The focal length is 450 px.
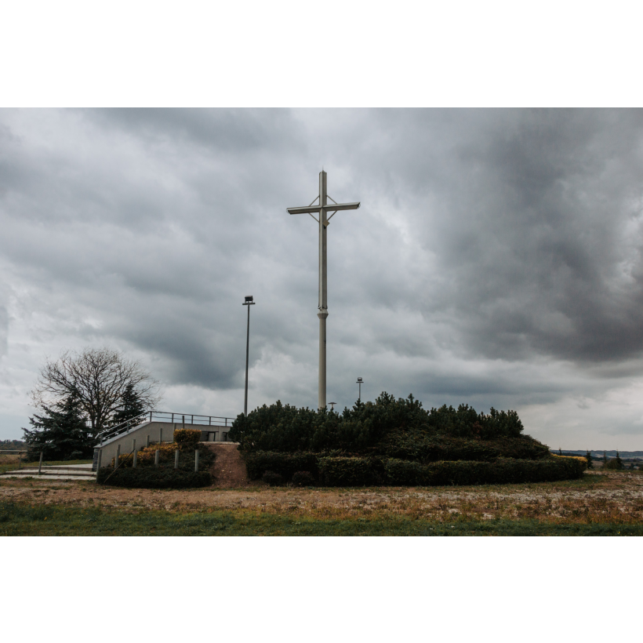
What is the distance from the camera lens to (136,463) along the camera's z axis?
64.2 ft

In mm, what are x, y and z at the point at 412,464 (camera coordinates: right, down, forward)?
(3192, 5044, 15914)

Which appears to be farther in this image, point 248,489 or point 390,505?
point 248,489

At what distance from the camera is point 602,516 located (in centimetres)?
966

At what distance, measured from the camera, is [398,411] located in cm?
1980

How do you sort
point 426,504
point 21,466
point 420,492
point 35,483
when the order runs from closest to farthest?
1. point 426,504
2. point 420,492
3. point 35,483
4. point 21,466

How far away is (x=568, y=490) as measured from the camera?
46.3ft

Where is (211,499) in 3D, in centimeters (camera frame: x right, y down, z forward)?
(-326, 528, 1336)

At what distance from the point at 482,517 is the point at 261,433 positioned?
11.5 metres

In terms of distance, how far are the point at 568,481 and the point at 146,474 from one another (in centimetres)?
1606

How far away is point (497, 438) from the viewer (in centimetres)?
1944

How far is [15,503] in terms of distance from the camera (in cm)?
1243

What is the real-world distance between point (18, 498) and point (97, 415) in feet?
65.6

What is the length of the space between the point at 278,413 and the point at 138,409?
1764 cm

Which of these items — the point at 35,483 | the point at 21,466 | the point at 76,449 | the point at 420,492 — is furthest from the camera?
the point at 76,449

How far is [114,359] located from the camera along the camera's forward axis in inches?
1337

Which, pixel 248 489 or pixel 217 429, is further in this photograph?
pixel 217 429

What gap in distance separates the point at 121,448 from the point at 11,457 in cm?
1584

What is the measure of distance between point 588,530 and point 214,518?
754 cm

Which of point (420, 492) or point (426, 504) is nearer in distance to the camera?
point (426, 504)

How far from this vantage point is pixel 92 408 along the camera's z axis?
32.6 meters

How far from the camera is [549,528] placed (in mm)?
8625

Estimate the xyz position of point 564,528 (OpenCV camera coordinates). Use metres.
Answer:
(4.60, 3.93, 8.55)
